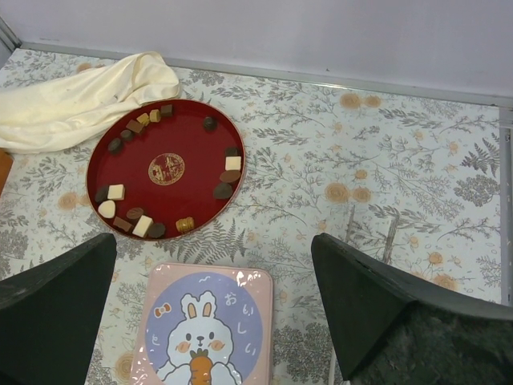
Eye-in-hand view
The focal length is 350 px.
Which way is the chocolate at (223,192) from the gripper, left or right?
Right.

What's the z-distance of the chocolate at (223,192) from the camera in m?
0.595 m.

